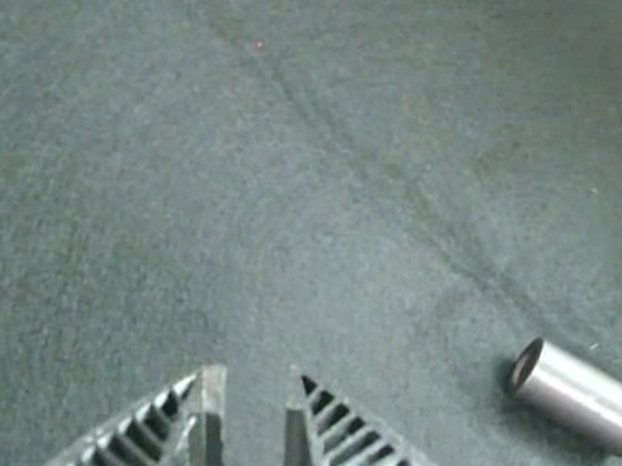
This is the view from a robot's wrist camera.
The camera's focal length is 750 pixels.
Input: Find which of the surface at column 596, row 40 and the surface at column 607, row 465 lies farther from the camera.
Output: The surface at column 596, row 40.
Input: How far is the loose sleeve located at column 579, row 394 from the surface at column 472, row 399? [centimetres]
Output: Approximately 2.7 cm.
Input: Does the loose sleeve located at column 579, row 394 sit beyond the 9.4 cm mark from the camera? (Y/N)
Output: Y.
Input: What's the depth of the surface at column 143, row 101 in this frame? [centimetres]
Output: Approximately 22.0 cm.
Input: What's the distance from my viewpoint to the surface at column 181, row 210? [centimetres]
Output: Approximately 20.5 cm.
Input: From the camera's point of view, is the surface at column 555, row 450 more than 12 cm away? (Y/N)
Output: Y.
